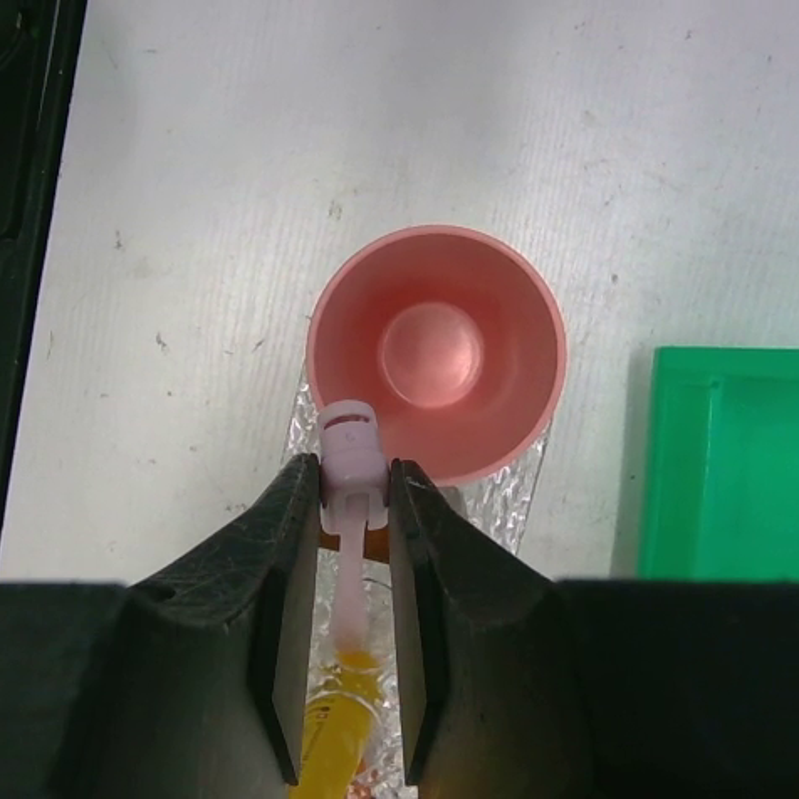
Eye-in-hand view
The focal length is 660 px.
Would you say the pink cup is left or right of the gripper?
right
Along the approach direction, how far must the gripper still advance to reach the pink cup (centimeters)? Digits only.
13.5
